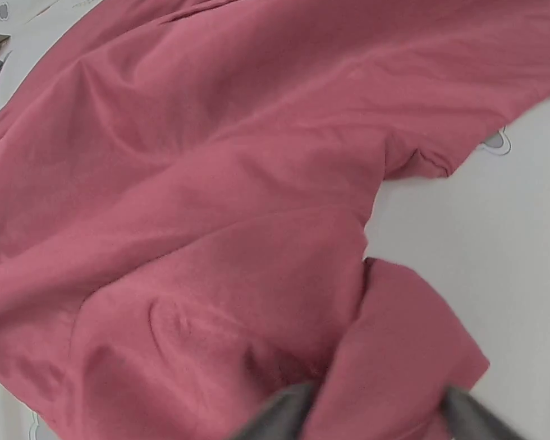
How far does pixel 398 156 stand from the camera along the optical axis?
0.14m

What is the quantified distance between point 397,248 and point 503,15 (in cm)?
25.0

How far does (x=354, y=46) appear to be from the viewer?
0.17 m

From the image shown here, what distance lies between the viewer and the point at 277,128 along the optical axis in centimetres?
15.6

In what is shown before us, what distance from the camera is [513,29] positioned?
17.5 cm

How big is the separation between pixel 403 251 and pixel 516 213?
0.245 ft

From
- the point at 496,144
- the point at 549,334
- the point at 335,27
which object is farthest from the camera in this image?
the point at 335,27

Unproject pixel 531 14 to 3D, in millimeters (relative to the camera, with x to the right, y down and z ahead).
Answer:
(237, -223, 181)

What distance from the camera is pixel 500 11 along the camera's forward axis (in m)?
0.18

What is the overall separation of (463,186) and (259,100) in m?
0.13

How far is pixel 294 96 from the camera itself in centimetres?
16.5

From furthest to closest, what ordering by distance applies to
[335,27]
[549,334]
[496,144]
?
1. [335,27]
2. [496,144]
3. [549,334]

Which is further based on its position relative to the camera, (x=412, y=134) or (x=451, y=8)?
(x=451, y=8)

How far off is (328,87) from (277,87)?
0.098ft

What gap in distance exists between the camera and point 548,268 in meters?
0.11

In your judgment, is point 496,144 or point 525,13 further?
point 525,13

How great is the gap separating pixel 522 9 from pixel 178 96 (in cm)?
31.6

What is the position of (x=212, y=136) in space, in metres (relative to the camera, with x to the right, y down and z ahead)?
(-0.037, -0.047, 0.168)

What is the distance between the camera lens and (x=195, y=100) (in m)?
0.17

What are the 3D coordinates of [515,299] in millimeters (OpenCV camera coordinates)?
(119, 41, 110)

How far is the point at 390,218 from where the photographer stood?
5.58 inches
